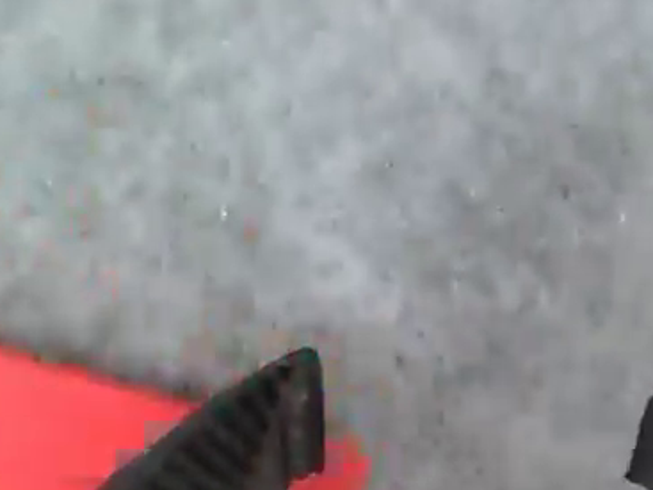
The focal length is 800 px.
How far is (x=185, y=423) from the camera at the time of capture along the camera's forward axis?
0.105m

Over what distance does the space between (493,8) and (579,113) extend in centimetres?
2.4

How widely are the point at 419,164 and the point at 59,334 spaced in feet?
0.198

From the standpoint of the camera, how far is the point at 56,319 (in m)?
0.114

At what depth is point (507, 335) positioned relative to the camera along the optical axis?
13.7 cm

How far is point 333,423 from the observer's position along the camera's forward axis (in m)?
0.127

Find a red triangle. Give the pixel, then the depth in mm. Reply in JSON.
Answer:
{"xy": [36, 421], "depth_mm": 110}

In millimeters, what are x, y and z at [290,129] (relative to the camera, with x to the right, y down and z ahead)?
(-5, -18, 124)

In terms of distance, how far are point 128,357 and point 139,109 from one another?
0.035 metres

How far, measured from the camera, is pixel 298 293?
0.125 metres

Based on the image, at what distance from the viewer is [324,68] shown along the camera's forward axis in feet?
0.412

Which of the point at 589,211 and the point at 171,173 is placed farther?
the point at 589,211

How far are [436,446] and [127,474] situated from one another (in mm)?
56

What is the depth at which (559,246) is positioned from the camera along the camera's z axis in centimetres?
14.0

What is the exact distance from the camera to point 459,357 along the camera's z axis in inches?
5.29

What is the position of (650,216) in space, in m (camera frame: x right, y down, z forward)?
(0.061, -0.005, 0.147)
